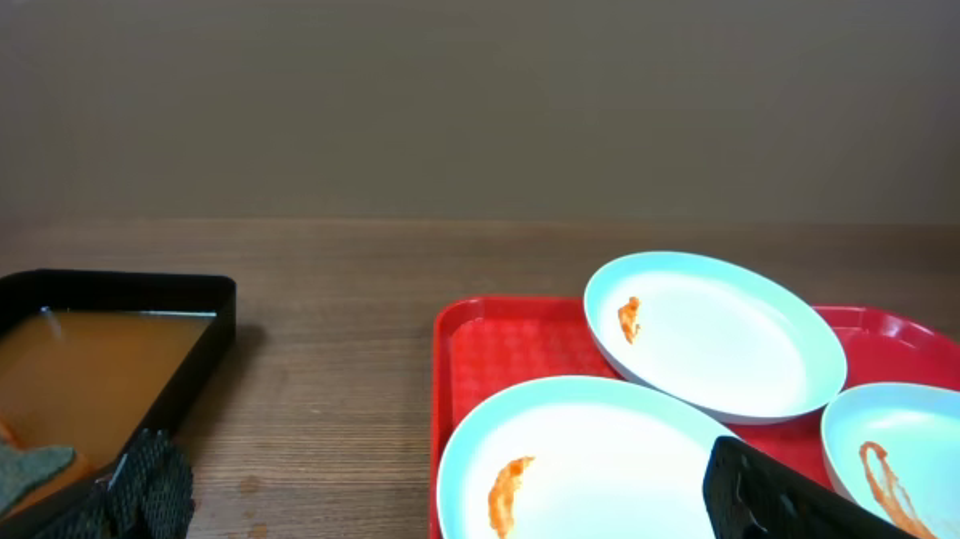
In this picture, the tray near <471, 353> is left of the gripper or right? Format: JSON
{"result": "right"}
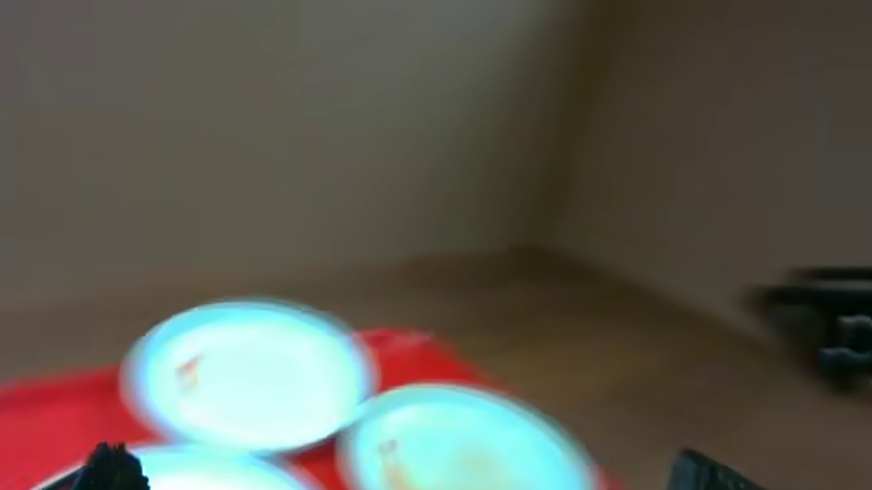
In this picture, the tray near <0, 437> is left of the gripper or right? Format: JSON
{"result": "left"}
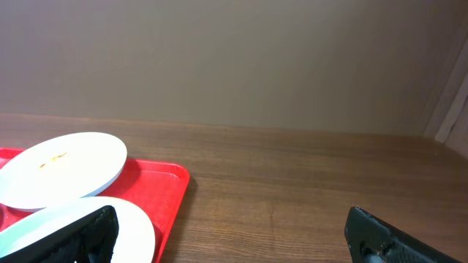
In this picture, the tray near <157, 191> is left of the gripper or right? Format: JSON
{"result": "left"}
